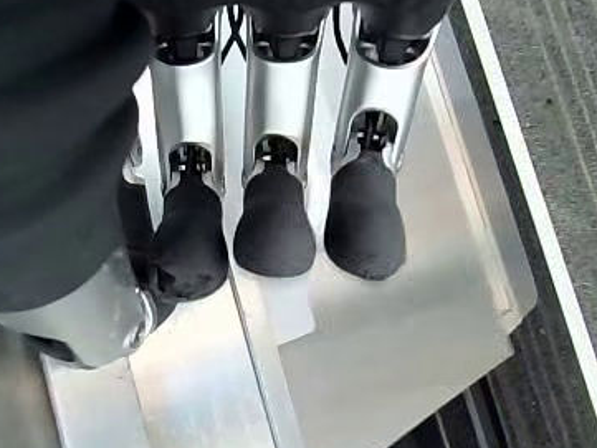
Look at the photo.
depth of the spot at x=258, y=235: 11 cm.
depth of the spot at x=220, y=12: 12 cm.
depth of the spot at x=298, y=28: 12 cm.
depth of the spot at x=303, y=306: 15 cm.
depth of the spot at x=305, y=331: 15 cm.
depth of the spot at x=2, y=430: 7 cm.
